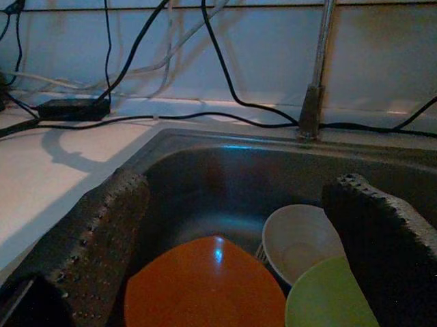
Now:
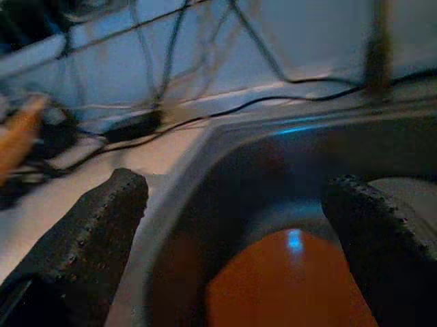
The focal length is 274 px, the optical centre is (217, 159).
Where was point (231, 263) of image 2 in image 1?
[155, 261]
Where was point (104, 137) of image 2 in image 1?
[38, 112]
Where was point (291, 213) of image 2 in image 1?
[219, 223]
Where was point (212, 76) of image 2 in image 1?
[170, 80]
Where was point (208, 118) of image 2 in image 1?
[156, 119]
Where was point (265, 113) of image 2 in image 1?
[213, 126]
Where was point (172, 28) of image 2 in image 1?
[144, 23]
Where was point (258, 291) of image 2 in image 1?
[177, 290]
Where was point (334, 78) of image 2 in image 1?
[277, 110]
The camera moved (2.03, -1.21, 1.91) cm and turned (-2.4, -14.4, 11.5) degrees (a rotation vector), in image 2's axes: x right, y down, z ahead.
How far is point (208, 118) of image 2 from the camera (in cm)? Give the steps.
In image 1: (156, 119)
Lens distortion: small
Without the rotation = (156, 119) rotated by (2.4, 14.4, -11.5) degrees = (218, 114)
Parallax in x = 218 - 208 = 10 px
Pixels from centre = 218 - 217 = 1 px
Depth = (focal length · move right - pixels from centre · move ahead) / parallax = (274 · 2.03 - 1 · 1.91) / 10 = (556.22 - 1.91) / 10 = 554.31 / 10 = 55.4 cm
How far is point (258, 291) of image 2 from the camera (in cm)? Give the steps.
In image 1: (177, 290)
Lens distortion: small
Without the rotation = (177, 290) rotated by (2.4, 14.4, -11.5) degrees = (271, 275)
Parallax in y = 275 - 291 = -16 px
Pixels from centre = 275 - 159 = 116 px
Depth = (focal length · move down - pixels from centre · move ahead) / parallax = (274 · (-1.21) - 116 · 1.91) / (-16) = (-331.54 - 221.56) / (-16) = -553.1 / (-16) = 34.6 cm
